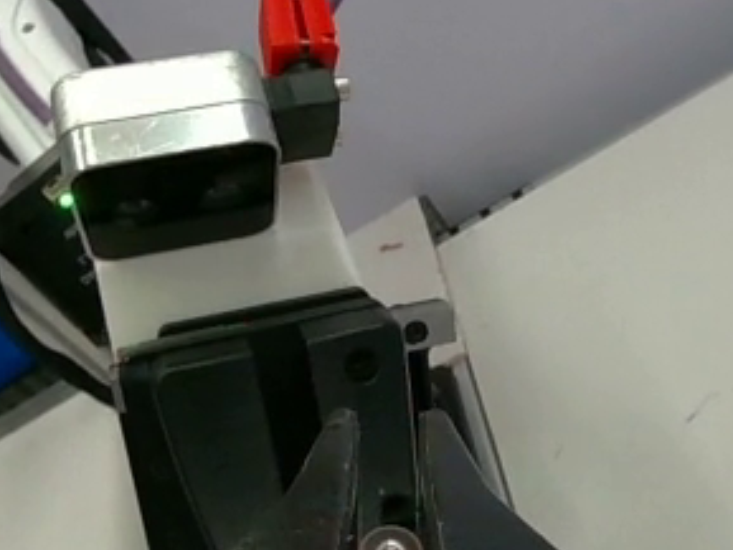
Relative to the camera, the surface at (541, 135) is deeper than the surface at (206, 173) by 60.0 centimetres.
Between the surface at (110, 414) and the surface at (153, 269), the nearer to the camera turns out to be the surface at (153, 269).
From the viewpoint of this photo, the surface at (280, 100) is 20.7 centimetres away.
